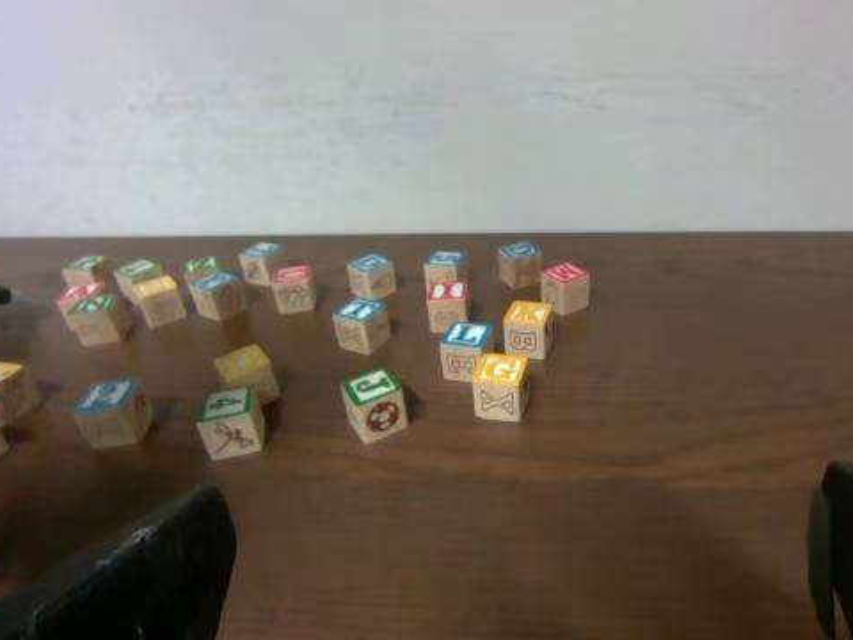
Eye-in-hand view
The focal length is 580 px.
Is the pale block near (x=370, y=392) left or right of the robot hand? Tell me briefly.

Left, that's it.

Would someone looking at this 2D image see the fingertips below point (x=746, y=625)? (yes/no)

No.

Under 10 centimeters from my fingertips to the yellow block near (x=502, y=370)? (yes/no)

no

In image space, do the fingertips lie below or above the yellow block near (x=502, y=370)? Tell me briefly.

The fingertips appear below the yellow block near (x=502, y=370) in the image.

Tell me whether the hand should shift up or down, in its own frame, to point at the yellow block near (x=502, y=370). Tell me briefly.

The gripper should go down.

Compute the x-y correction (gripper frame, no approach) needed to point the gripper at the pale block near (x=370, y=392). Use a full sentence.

It's 8.5 centimeters left and 11.3 centimeters down in the gripper's frame.

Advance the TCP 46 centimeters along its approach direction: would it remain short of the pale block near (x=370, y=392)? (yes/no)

no

